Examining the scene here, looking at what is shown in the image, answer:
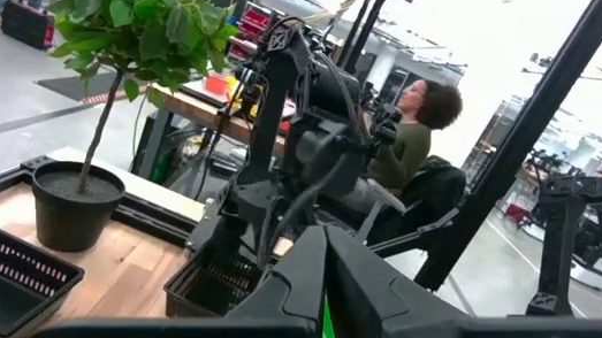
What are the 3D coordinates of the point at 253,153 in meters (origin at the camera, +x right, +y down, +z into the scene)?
(-0.075, -0.024, 0.587)

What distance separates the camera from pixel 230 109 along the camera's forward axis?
1754 millimetres

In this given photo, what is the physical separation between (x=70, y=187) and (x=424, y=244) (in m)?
0.569

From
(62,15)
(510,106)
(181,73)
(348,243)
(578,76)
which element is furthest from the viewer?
(510,106)

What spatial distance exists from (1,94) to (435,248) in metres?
3.581

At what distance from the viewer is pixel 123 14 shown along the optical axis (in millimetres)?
382

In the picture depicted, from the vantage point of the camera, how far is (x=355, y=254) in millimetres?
83

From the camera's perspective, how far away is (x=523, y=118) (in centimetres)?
56.9

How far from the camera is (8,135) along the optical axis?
8.076 feet

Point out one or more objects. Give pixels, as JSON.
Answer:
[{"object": "person", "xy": [414, 131]}]

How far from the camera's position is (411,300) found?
0.205ft

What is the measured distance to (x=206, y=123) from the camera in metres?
1.681

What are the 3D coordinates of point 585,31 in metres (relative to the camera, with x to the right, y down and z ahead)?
(0.398, -0.193, 0.529)

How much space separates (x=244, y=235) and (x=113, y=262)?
0.715ft

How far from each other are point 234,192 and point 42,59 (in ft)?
15.481

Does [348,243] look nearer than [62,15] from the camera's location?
Yes

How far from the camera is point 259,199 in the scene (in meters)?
0.564

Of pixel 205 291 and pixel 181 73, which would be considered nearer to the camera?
pixel 181 73
